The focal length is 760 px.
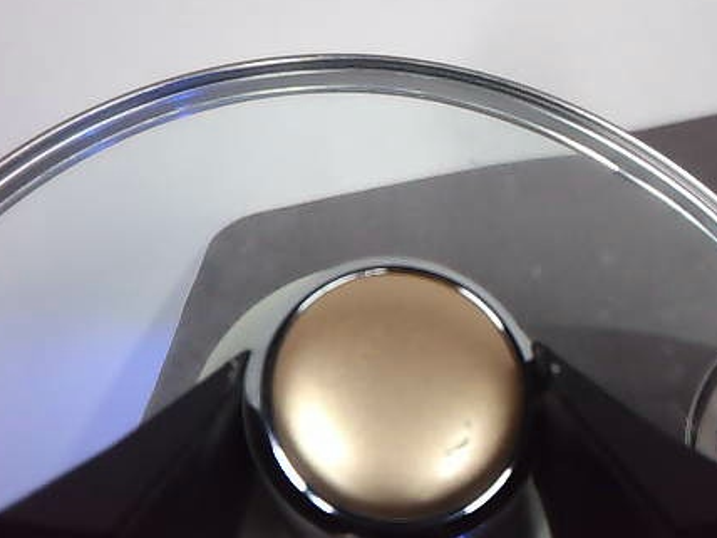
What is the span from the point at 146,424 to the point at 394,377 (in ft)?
0.110

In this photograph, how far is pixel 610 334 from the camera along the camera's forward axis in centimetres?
62.8

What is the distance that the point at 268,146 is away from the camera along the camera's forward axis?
892 mm

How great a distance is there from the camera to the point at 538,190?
0.813m

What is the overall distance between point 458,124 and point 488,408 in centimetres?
76.6

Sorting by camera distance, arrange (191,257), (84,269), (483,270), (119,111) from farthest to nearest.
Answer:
1. (191,257)
2. (84,269)
3. (483,270)
4. (119,111)

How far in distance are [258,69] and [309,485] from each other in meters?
0.122

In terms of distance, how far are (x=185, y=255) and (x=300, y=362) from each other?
2.842ft

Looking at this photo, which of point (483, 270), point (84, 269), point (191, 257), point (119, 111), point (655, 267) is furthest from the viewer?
point (191, 257)

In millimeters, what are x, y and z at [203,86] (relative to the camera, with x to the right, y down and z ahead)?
(-39, -46, 192)

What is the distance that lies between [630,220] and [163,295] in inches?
21.01

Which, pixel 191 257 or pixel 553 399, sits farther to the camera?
pixel 191 257

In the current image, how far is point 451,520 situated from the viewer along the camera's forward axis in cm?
9.7

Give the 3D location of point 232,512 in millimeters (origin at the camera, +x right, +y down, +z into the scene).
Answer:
(-18, 34, 110)

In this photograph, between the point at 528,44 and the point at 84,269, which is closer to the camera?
the point at 528,44

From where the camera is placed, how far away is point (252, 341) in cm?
12.5

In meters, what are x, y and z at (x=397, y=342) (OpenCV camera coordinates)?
(0.006, 0.010, 0.107)

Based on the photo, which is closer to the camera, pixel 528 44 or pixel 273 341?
pixel 273 341

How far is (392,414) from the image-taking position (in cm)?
10.2

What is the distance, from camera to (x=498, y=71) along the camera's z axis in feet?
2.579

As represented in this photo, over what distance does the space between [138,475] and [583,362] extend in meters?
0.565

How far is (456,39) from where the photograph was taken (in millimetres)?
767

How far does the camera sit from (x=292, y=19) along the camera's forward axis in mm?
765
